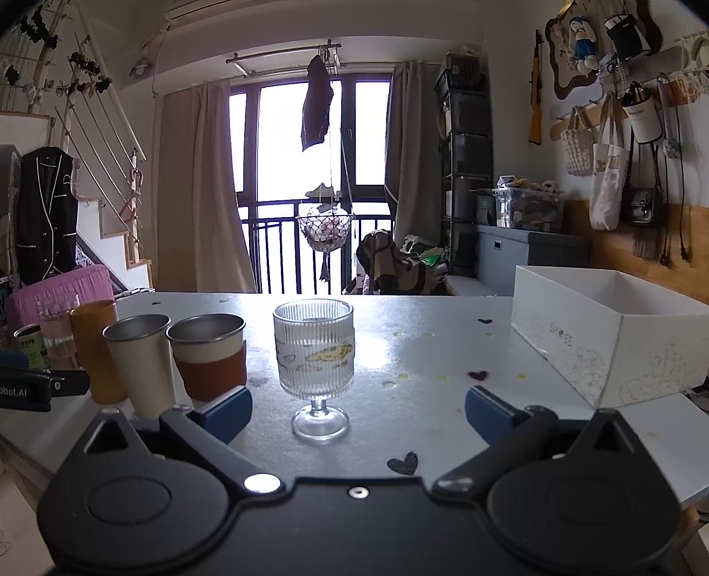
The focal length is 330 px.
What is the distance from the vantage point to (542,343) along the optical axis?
0.449 meters

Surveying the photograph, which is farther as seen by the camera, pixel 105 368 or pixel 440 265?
pixel 440 265

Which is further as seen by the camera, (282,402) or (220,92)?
(220,92)

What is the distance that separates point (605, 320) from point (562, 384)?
0.115 m

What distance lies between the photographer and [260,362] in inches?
17.67

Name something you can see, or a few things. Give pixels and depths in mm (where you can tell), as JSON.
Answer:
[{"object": "white open box", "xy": [612, 337], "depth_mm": 276}, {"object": "sleeved cup", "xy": [208, 357], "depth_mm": 268}, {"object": "stemmed glass", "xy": [316, 368]}]

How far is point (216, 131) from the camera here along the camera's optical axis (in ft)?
7.713

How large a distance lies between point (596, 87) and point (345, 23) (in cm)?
166.5

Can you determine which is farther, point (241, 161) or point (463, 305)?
point (241, 161)

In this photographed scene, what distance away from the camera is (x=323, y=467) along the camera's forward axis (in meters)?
0.254

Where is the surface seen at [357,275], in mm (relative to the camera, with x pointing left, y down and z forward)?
(34, -255, 2647)

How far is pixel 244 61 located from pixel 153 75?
77.7 centimetres

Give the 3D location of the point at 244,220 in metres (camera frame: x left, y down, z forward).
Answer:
(1.035, -0.766, 2.721)

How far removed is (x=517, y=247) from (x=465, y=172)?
79.8 centimetres

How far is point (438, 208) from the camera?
2458 millimetres

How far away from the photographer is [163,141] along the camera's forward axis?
236.2 cm

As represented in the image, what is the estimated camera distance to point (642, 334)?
26.4 cm

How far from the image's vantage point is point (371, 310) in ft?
2.260
